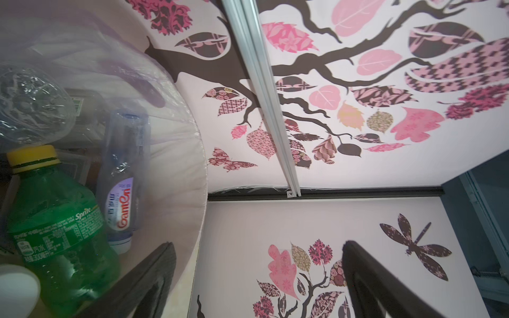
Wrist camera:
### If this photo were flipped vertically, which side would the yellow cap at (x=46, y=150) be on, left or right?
left

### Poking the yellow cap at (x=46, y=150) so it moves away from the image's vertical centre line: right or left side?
right

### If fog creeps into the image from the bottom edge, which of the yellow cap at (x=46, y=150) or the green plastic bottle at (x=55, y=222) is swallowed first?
the green plastic bottle

